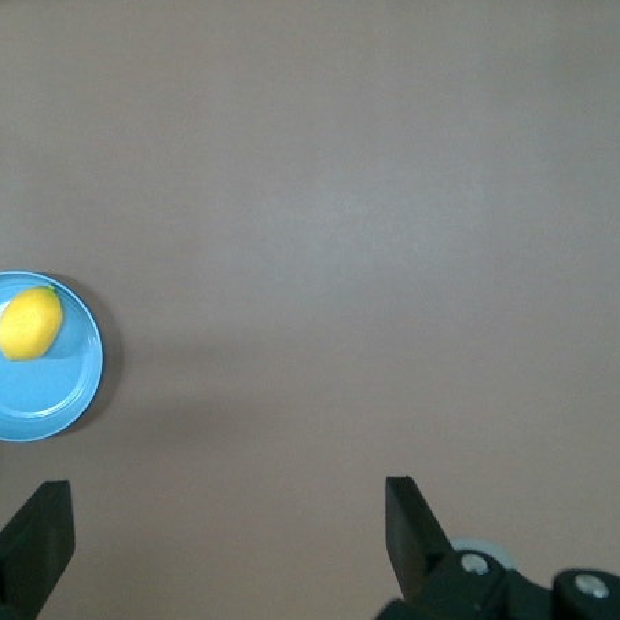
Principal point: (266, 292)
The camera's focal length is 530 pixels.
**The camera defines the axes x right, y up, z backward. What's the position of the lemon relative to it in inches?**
(-10.1, -1.3, -22.5)

